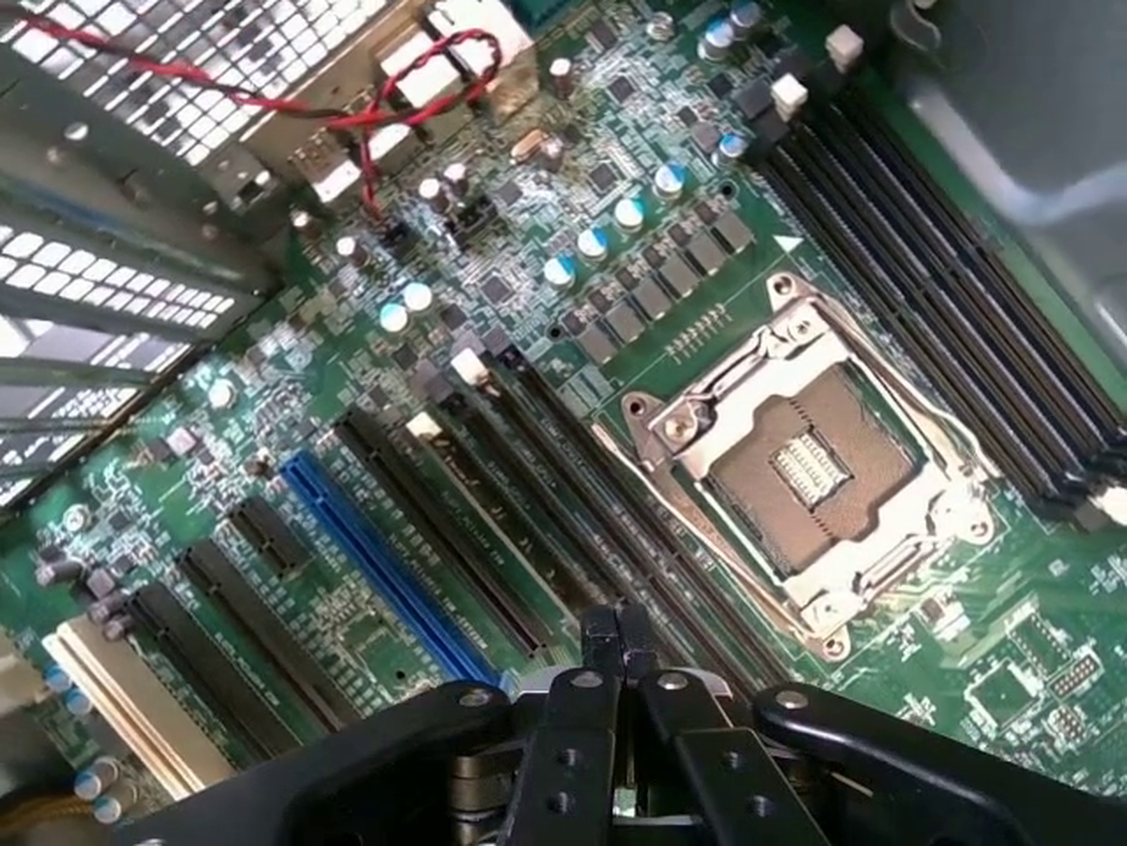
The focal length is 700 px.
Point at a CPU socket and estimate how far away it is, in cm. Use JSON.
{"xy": [823, 476], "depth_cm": 20.5}
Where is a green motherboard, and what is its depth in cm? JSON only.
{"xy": [992, 647], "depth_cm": 20.7}
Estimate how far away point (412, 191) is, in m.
0.20
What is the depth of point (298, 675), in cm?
20.5
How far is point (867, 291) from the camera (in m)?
0.20
